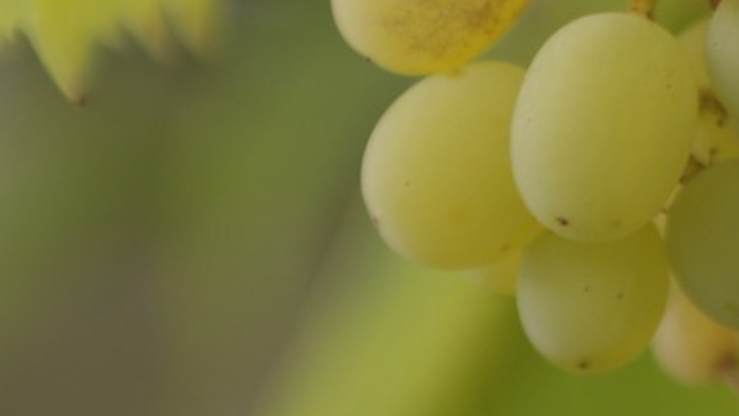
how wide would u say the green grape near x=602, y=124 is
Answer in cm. It's about 1.4 cm across.
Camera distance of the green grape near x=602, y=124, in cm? About 25.6 cm.
